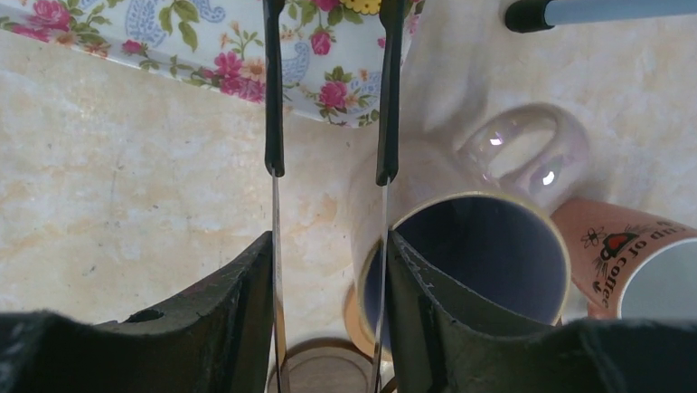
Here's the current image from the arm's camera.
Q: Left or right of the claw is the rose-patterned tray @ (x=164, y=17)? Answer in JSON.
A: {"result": "left"}
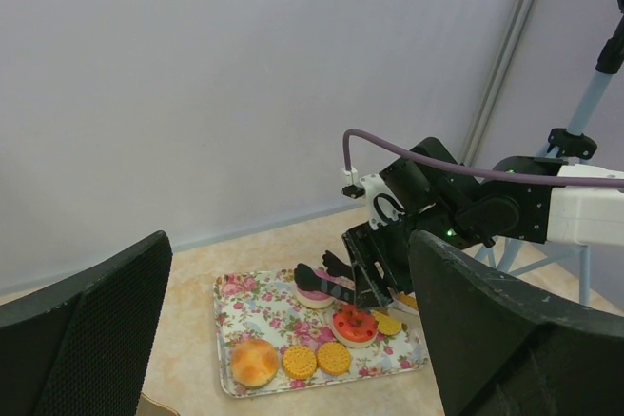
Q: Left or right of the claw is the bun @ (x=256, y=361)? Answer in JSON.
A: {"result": "left"}
